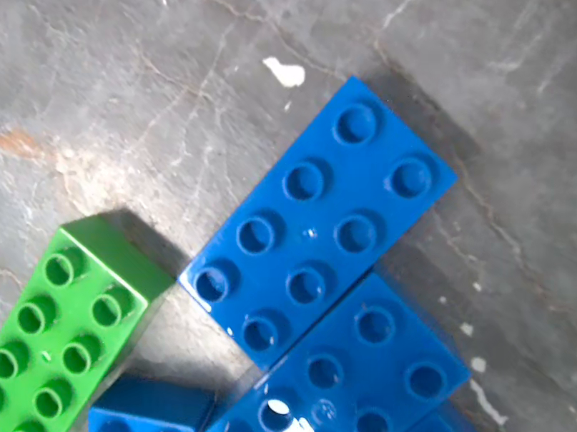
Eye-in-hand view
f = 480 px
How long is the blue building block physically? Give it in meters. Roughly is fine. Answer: 0.06
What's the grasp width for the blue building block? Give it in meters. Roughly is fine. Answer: 0.03
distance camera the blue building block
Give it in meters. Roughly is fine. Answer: 0.11
